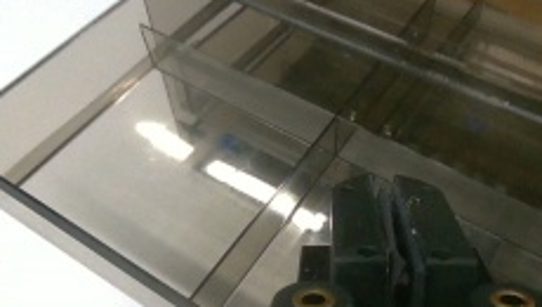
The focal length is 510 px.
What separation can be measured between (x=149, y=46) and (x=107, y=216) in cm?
8.7

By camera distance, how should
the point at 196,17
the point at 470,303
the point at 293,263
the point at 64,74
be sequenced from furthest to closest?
the point at 293,263 > the point at 196,17 > the point at 64,74 > the point at 470,303

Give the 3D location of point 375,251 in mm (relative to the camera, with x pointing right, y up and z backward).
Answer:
(17, -15, -78)

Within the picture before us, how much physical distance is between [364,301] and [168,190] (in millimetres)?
172

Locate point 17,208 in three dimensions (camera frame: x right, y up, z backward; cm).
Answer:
(-6.0, -1.3, -12.8)

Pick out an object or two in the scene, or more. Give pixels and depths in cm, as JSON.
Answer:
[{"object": "smoky plastic drawer", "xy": [187, 187], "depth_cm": 23.8}]

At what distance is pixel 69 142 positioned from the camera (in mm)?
165

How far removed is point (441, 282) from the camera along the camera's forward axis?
0.072 meters

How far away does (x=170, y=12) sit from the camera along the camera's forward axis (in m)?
0.177

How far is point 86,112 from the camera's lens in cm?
16.5

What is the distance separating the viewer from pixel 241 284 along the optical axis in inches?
8.06

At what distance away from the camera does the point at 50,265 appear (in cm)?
21.6

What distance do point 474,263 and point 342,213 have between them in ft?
0.088

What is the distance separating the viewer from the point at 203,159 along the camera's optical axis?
0.248m

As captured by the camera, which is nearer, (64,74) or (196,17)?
(64,74)

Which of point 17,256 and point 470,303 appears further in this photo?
point 17,256

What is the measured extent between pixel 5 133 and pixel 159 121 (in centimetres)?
12.2

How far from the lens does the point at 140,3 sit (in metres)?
0.166
